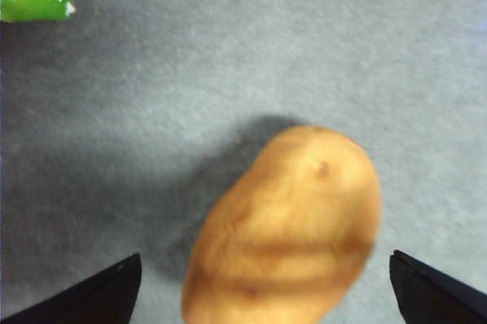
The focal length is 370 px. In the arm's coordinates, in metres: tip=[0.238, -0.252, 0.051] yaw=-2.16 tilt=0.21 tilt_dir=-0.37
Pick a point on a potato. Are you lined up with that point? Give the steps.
Potato: at (285, 239)
Spot straight below the gripper: (266, 264)
Offset right in the picture: about 0.007 m
Offset up in the picture: about 0.012 m
Picture right, in the arm's axes = (cos(yaw), sin(yaw)) = (cos(-2.16), sin(-2.16)) = (-0.556, -0.831)
Picture up, in the arm's axes = (-sin(yaw), cos(yaw)) = (0.831, -0.556)
Move = offset right * picture right + offset up * picture up = 0.007 * (-0.556, -0.831) + 0.012 * (0.831, -0.556) = (0.006, -0.012) m
Goal = tip + move = (0.238, -0.252) + (0.006, -0.012) = (0.244, -0.264) m
Distance to move = sqrt(0.006^2 + (-0.012)^2) = 0.013 m
Lined up (within 0.02 m)? 0.013 < 0.02, so yes
